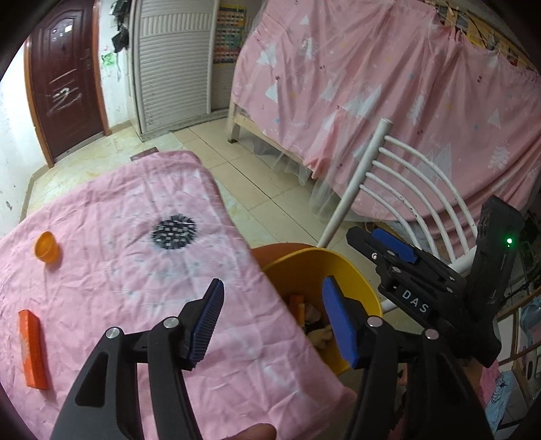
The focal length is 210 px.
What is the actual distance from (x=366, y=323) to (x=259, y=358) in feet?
0.38

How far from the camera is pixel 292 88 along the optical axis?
1057 millimetres

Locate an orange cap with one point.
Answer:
[47,246]

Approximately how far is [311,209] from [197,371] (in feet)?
4.11

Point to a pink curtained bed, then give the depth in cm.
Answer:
[388, 101], 74.7 cm

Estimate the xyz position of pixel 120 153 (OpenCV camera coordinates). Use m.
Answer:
(-1.395, -0.707, 1.443)

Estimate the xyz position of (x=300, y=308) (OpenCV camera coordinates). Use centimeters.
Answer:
(6.6, 18.1, 45.6)

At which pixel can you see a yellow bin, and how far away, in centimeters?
(351,288), 36.8 centimeters

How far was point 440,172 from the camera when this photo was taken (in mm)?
297

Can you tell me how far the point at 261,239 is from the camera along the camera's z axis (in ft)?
3.77

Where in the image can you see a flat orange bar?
(32,348)

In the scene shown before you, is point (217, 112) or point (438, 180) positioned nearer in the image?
point (438, 180)

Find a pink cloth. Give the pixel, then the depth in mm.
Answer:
(118, 270), 170 mm

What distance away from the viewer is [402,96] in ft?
2.25

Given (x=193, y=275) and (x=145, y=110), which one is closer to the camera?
(x=193, y=275)

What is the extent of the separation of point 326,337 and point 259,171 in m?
1.31

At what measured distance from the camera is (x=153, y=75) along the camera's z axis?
1168 millimetres

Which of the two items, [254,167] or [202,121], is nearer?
[254,167]

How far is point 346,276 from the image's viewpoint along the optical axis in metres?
0.37

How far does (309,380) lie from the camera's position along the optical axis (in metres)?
0.14

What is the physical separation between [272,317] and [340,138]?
1.04 meters

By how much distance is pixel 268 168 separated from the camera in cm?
154.6
